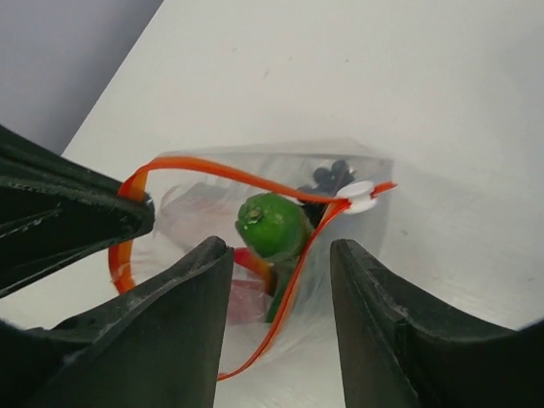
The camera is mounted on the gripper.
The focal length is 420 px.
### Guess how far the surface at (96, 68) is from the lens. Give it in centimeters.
66.8

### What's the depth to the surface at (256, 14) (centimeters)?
57.4

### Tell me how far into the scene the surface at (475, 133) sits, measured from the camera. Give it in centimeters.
39.1

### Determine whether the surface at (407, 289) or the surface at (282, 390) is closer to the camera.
surface at (407, 289)

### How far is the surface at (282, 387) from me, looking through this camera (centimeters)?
37.9

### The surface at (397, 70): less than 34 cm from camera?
no

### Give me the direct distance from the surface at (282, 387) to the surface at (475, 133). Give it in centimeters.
29.6

